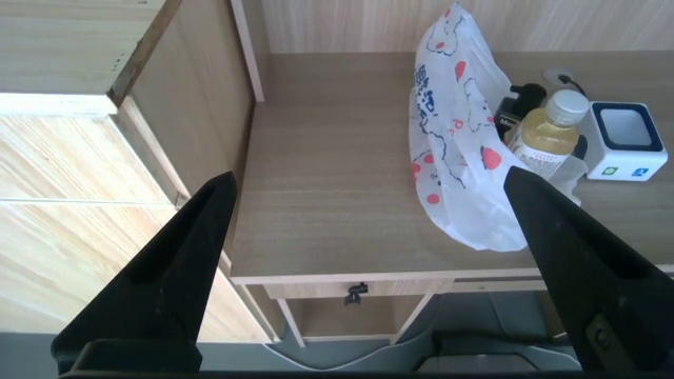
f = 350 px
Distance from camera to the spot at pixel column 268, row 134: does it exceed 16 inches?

Yes

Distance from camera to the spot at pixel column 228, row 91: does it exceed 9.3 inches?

Yes

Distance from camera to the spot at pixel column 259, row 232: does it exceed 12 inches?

Yes

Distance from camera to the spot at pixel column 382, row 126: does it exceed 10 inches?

Yes

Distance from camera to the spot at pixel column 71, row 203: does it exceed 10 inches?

Yes

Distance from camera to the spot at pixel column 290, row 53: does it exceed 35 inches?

No

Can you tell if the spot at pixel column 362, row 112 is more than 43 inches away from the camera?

No

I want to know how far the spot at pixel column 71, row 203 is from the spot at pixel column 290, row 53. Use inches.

18.4 inches

